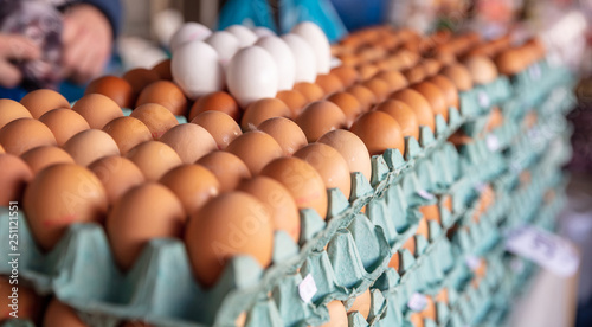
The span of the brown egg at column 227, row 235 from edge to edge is 4.7 cm.
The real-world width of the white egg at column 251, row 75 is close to 4.8 cm.
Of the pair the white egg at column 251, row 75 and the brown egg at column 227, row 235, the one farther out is the white egg.
